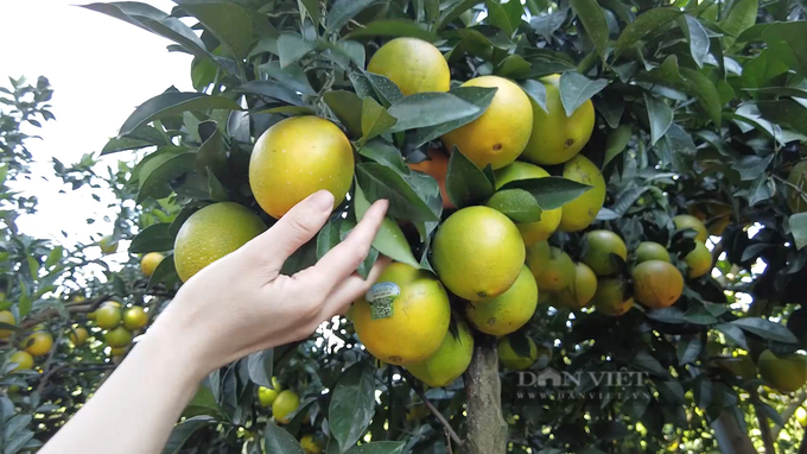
Question: what is distance of the dark green leaf at (173, 107) to the camera
Measure in mm. Use a full sentence.
Answer: As far as I can tell, the dark green leaf at (173, 107) is 466 mm from the camera.

Question: what is distance of the ripe yellow orange at (299, 163) to the camera
Measure in mm. Use a full sentence.
Answer: As far as I can tell, the ripe yellow orange at (299, 163) is 471 mm from the camera.

Question: what is distance of the point at (741, 4) to the camera
Measure in mm. Use a full sentence.
Answer: As far as I can tell, the point at (741, 4) is 693 mm from the camera.

Question: what is distance of the point at (507, 314) to the camera
Measure in mm. Use a full sentence.
Answer: As far as I can tell, the point at (507, 314) is 585 mm from the camera.

Question: what is distance of the point at (316, 140) to the camera
Measure in mm. Use a full sentence.
Answer: As far as I can tell, the point at (316, 140) is 476 mm from the camera.

Question: what is distance of the point at (383, 301) to the camera
Measure in mm. Use a full sentence.
Answer: As far as I can tell, the point at (383, 301) is 517 mm from the camera.

Question: How far apart are the ripe yellow orange at (299, 163) and the point at (316, 140) in real space, point to point in mm? Use a full sentence.
Answer: Between the ripe yellow orange at (299, 163) and the point at (316, 140), the distance is 21 mm.

